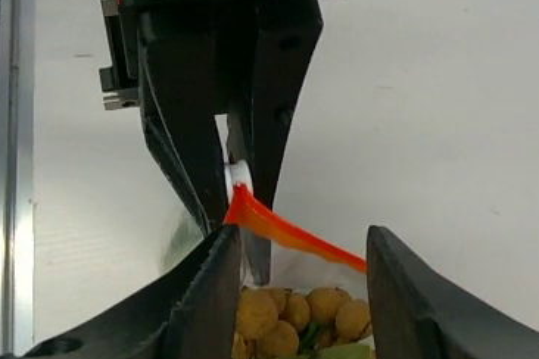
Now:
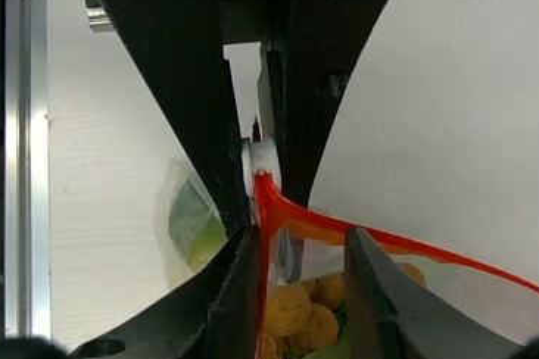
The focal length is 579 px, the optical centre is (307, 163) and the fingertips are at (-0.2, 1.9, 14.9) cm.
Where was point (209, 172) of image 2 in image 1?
[202, 187]
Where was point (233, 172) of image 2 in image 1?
[218, 186]
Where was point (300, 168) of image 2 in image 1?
[264, 184]
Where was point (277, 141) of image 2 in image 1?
[248, 162]
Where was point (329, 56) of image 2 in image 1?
[279, 95]
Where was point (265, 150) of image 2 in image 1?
[240, 169]
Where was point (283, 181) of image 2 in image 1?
[254, 190]
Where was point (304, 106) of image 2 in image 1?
[264, 132]
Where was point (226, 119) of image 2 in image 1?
[214, 147]
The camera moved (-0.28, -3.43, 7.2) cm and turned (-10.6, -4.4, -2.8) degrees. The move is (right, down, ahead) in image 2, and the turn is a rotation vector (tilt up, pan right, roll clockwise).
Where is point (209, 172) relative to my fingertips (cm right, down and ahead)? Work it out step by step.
In image 1: (202, 187)
Lens distortion: small
With the camera's turn undone = (202, 187) rotated by (10.6, 4.4, 2.8) degrees = (248, 76)
Parallax in y = 76 − 172 = -96 px
Pixels from centre = 76 − 163 = -87 px
Depth = (focal length × move down − pixels from centre × move ahead) / parallax = (579 × (-3.43) − (-87) × 7.2) / (-96) = (-1985.97 − (-626.4)) / (-96) = -1359.57 / (-96) = 14.2 cm
Right of the camera = (x − centre x) × depth / focal length = (209 − 307) × 14.2 / 579 = -2.4 cm
Down from the camera = (y − centre y) × depth / focal length = (172 − 163) × 14.2 / 579 = 0.2 cm
From the fingertips = (right, down, depth) − fingertips = (-2.4, 0.2, 14.2) − (-0.2, 1.9, 14.9) = (-2.2, -1.7, -0.7) cm
Would the fingertips close on that exact spot? maybe
